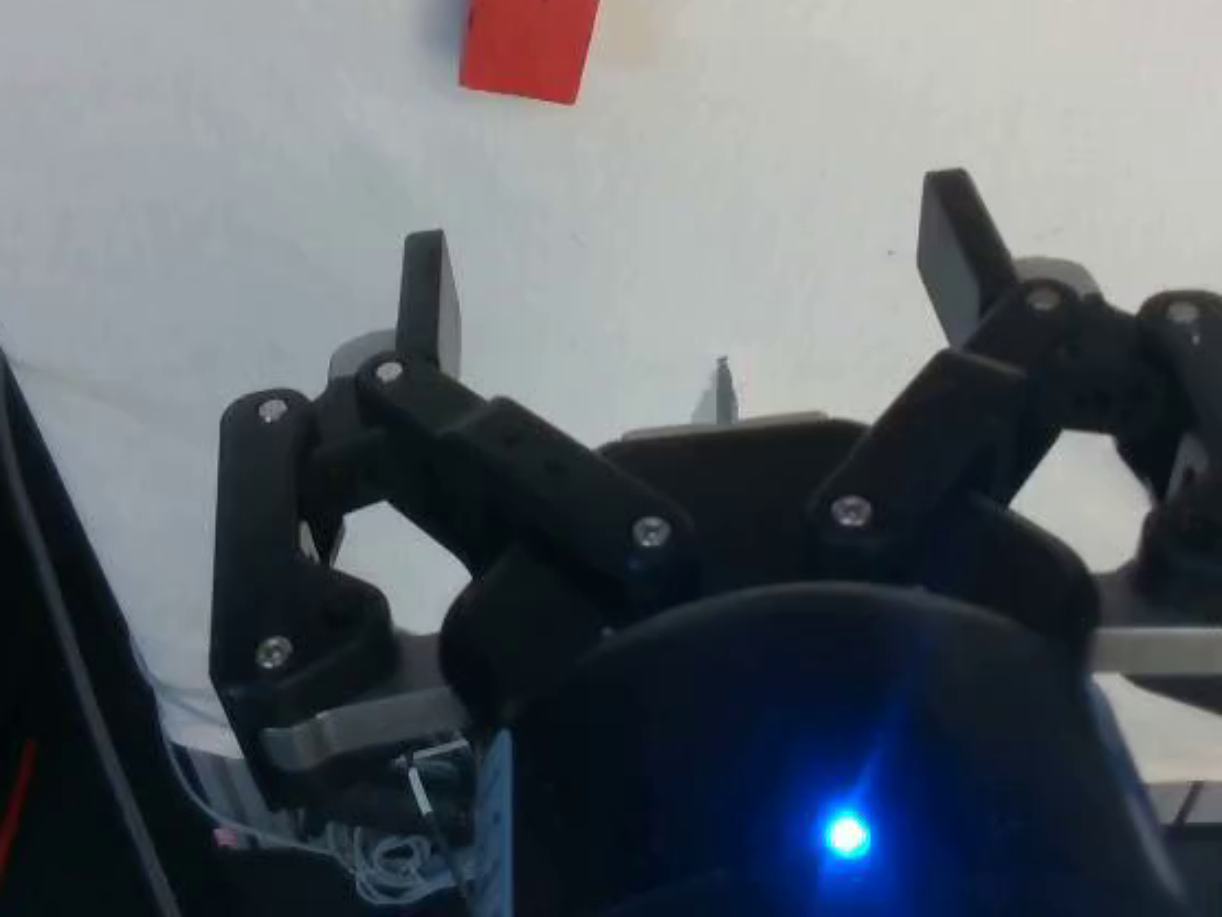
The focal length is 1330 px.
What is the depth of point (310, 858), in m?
1.08
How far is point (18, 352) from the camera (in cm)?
71.6
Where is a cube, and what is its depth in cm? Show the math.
Pixel: (530, 9)
Edge pixels: (463, 2), (593, 22)
Apparent size = sqrt((593 - 463)**2 + (22 - 2)**2) = 132 px
Actual size ~ 5.1 cm
Distance from the camera = focal length * actual size / apparent size = 1330 * 5.1 / 132 = 51.4 cm
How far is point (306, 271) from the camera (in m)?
0.67
